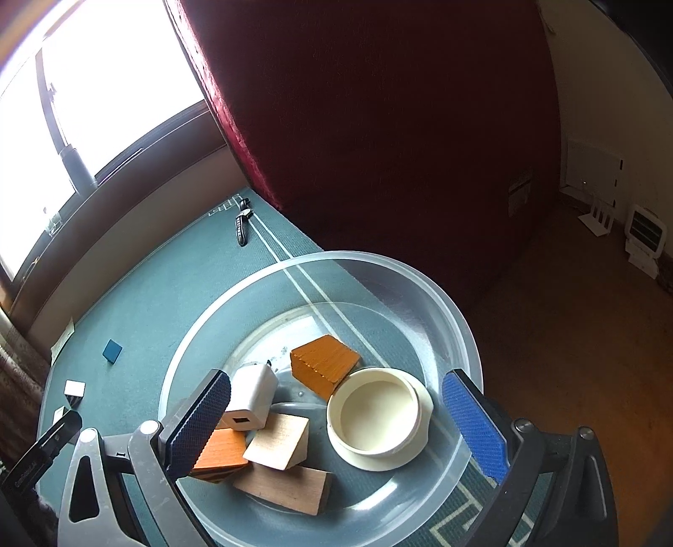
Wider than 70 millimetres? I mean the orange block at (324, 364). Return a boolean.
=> False
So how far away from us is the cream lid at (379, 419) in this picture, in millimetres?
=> About 133 millimetres.
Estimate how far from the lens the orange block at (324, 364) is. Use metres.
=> About 0.146 metres.
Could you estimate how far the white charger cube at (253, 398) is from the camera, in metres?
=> About 0.140 metres.
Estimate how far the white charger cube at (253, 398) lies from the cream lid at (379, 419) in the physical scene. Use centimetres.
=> About 7.5 centimetres.
